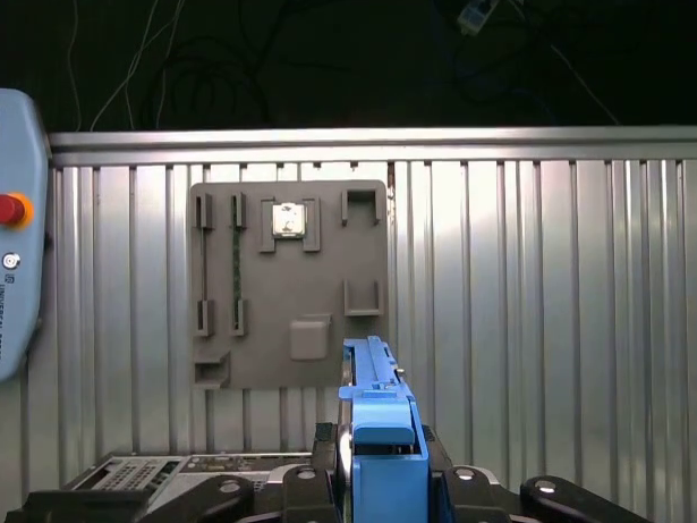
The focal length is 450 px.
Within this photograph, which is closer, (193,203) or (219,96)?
(193,203)

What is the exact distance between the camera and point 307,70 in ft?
4.27

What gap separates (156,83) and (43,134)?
96.5 centimetres

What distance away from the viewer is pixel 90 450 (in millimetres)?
472

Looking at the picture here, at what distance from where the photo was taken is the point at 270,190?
46.9cm

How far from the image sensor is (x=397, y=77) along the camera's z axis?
1304 millimetres

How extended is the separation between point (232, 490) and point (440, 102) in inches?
52.94

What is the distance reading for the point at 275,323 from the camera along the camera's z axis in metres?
0.47

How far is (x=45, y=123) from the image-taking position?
4.323 feet

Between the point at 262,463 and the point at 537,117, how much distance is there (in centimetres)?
124.7

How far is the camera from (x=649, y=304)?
0.48 metres

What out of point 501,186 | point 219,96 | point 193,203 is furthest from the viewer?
point 219,96

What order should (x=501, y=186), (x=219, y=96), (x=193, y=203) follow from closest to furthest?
(x=193, y=203) < (x=501, y=186) < (x=219, y=96)

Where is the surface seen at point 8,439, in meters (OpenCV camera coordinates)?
(-0.362, 0.189, 0.472)

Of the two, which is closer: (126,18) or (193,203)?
(193,203)

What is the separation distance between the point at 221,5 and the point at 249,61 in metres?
0.18

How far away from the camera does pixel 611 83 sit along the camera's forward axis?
4.304ft

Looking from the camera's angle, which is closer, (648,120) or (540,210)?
(540,210)

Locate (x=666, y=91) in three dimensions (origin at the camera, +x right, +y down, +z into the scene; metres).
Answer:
(0.945, -0.504, 1.313)

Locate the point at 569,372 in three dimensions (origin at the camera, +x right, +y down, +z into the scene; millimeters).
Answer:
(238, 120, 476)

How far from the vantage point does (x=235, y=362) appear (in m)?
0.47

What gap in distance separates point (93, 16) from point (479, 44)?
1.14 meters

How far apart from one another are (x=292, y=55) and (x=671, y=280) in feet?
3.77
